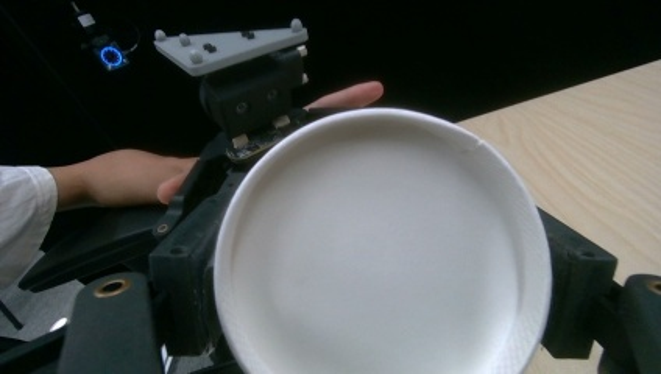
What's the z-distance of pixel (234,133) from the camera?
18.2 centimeters

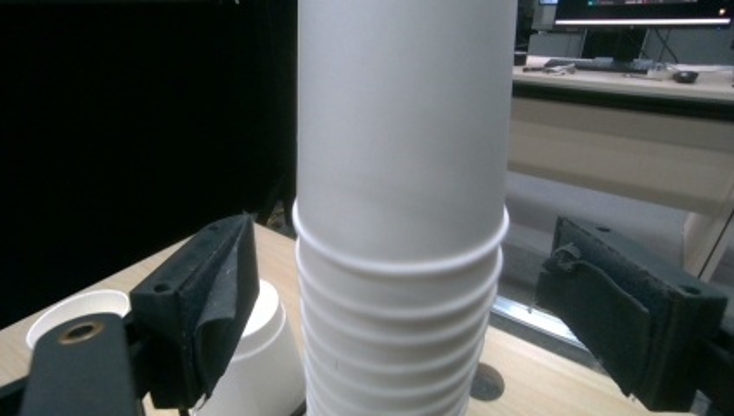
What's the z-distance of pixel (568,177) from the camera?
148.7 centimeters

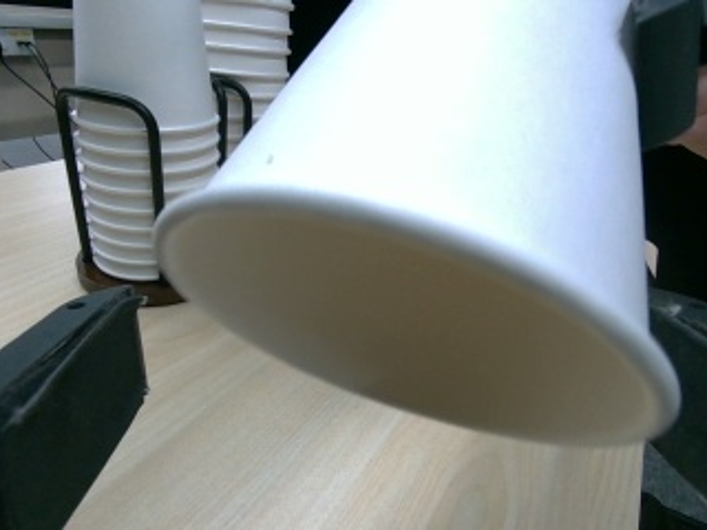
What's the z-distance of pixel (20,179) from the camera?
45.6 centimeters

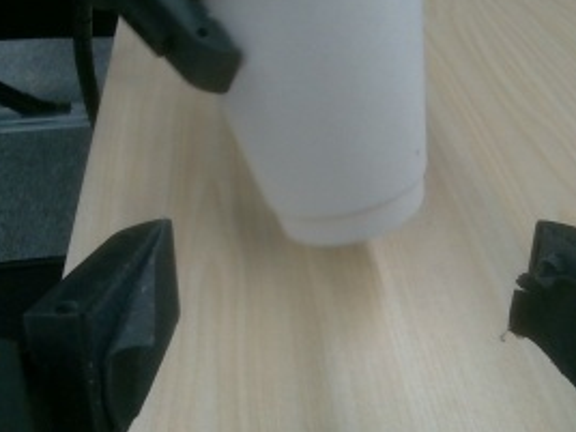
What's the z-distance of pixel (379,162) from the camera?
16.5 centimeters

